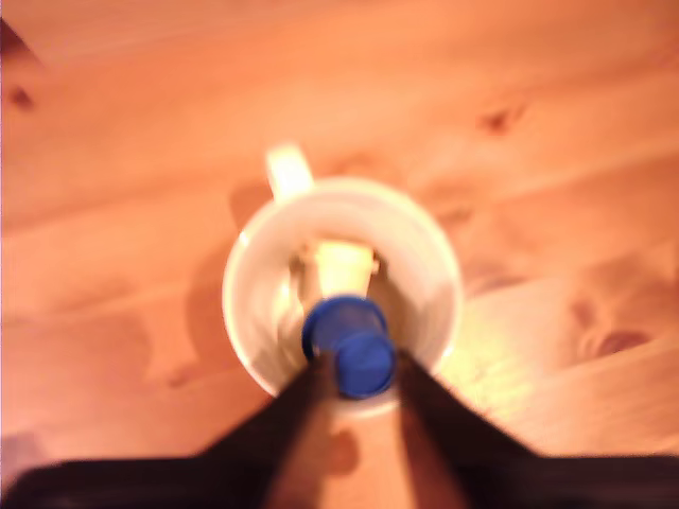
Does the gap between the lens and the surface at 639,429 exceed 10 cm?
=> yes
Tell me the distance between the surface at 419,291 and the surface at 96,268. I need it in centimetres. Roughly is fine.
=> ~16 cm
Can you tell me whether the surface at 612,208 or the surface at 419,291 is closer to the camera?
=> the surface at 419,291
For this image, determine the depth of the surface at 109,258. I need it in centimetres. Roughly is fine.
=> ~24 cm
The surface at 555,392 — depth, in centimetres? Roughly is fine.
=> ~24 cm
